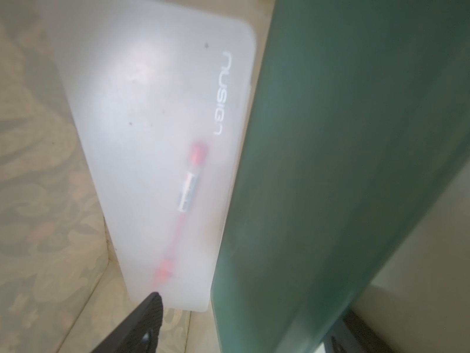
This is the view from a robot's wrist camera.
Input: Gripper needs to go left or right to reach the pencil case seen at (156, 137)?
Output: From what I can see, left.
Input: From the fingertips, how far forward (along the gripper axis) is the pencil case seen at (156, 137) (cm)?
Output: Roughly 3.7 centimetres.
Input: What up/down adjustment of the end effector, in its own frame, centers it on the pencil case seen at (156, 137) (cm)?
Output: It's 6.3 centimetres up in the gripper's frame.
